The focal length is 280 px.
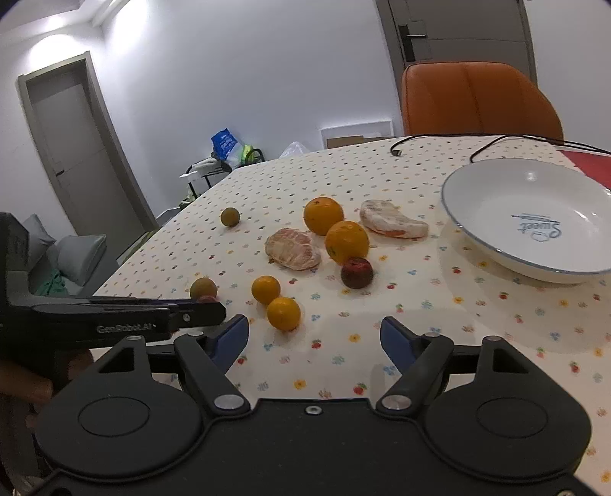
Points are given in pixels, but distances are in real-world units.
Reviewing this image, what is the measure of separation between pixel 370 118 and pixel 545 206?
1543 millimetres

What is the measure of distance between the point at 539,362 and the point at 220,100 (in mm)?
2168

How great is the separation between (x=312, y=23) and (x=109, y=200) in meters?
2.260

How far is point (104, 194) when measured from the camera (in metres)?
2.089

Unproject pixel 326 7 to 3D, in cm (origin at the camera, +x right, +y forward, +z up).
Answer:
(7.5, 119.6, 141.9)

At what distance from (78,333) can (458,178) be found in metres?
0.334

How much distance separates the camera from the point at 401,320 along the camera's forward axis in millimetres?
185

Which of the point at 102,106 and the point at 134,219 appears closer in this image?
the point at 102,106

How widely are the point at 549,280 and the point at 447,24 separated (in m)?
1.656

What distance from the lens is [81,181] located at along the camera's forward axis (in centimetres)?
183.4

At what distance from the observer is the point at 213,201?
495 millimetres

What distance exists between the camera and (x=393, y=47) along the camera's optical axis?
4.107ft

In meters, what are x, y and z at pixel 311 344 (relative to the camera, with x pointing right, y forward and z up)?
(-0.002, 0.189, -0.063)

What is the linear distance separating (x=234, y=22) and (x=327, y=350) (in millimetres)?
2040

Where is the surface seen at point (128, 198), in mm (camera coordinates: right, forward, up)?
(-1817, 2346, 535)

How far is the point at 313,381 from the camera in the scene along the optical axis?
16.4 centimetres

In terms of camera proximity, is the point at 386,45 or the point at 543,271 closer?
the point at 543,271

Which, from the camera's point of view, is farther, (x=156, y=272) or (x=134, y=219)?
(x=134, y=219)

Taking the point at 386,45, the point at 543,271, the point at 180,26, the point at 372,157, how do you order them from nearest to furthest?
1. the point at 543,271
2. the point at 372,157
3. the point at 386,45
4. the point at 180,26

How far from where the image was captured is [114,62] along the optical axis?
1703 mm

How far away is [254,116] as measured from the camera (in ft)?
5.838

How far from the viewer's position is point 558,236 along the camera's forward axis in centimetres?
19.3

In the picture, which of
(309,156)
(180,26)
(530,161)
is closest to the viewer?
(530,161)
